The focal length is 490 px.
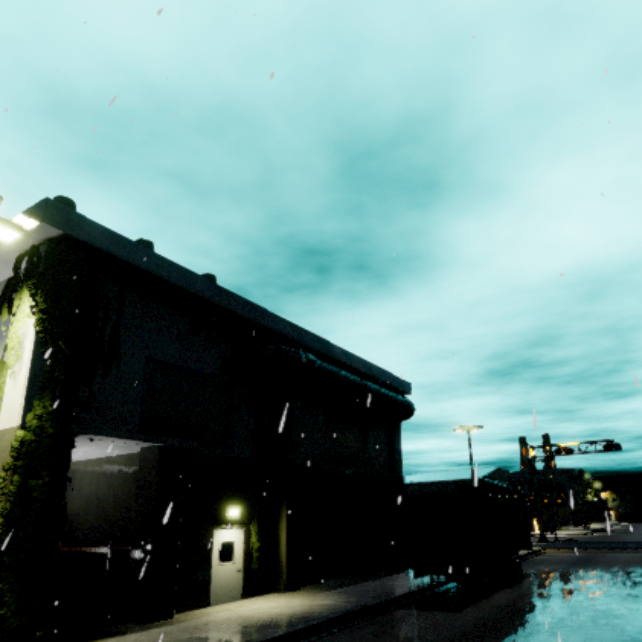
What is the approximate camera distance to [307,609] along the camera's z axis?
14.1 m

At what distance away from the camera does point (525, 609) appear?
45.4 feet

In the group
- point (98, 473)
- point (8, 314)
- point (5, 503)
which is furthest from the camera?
point (98, 473)

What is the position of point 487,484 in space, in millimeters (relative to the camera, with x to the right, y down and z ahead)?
(25976, 25704, 71547)

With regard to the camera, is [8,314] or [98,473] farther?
[98,473]

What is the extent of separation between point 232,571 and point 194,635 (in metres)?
5.12

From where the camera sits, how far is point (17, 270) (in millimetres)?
14168

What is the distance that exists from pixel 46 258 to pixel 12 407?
392 cm

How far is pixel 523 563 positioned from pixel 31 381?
1081 inches

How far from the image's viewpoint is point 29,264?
13.7 m

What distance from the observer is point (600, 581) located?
18.6 m

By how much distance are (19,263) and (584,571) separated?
2688cm

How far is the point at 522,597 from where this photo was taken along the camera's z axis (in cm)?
1593

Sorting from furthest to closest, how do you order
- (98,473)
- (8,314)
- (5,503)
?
(98,473)
(8,314)
(5,503)

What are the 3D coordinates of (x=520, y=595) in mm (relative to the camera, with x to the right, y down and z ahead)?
(7313, 10077, 16253)

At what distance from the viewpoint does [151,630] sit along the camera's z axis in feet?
39.7

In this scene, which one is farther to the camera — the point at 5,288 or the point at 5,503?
the point at 5,288

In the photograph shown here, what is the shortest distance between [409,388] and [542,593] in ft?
48.0

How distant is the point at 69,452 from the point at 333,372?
11157 millimetres

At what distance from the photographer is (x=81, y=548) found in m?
14.5

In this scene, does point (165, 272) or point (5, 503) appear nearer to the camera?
point (5, 503)

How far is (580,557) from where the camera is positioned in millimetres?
29237

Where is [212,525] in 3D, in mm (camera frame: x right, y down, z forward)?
(-3618, 7037, 16140)
